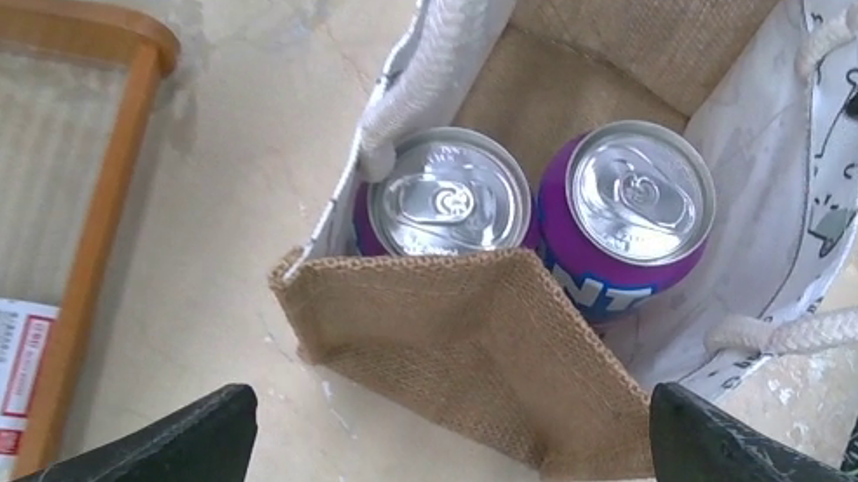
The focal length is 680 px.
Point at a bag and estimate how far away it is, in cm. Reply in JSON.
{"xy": [578, 11], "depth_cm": 31.6}
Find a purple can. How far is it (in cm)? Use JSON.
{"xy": [625, 194], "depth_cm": 23.4}
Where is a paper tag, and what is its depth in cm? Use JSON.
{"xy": [2, 333], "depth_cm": 28.2}
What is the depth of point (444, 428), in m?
0.318
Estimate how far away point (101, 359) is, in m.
0.306
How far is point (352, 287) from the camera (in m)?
0.190
